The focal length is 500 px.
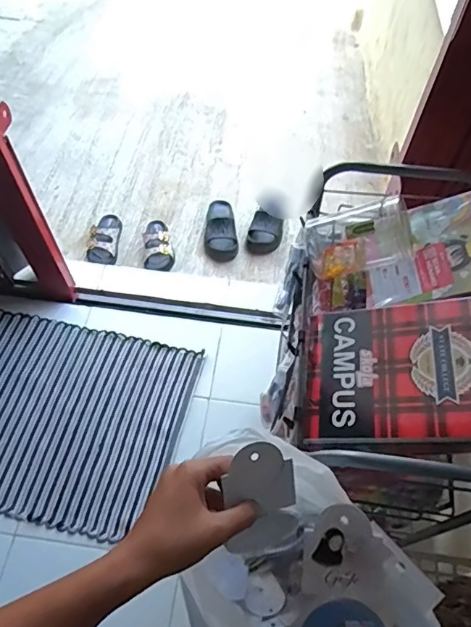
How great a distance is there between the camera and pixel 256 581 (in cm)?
67.6

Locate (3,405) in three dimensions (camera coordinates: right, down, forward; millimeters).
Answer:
(-616, 244, 1339)

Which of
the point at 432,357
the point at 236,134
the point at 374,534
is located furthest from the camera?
the point at 236,134

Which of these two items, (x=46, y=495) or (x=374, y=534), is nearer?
(x=374, y=534)

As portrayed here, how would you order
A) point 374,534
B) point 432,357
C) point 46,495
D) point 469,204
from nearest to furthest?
1. point 374,534
2. point 432,357
3. point 469,204
4. point 46,495

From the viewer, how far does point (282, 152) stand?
6.577ft

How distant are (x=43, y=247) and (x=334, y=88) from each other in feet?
5.44

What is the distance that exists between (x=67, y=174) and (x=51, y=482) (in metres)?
1.18

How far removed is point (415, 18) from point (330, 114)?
18.52 inches

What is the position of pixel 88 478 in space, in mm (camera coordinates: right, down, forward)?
(-359, 405, 1231)

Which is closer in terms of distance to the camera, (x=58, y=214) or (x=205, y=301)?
(x=205, y=301)

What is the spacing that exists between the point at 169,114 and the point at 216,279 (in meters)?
0.95

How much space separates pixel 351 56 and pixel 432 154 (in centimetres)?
204.3

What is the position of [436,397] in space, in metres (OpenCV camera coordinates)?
(0.221, 0.093, 0.554)

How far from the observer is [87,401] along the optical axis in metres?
1.33

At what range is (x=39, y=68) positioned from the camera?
2418mm

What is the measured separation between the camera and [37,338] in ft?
4.67

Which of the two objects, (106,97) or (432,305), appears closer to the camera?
(432,305)

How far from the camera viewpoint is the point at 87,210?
180.6 cm

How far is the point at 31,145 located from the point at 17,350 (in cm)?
102.3

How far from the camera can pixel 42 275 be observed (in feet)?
4.73

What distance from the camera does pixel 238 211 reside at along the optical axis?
181.7 centimetres

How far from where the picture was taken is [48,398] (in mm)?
1345
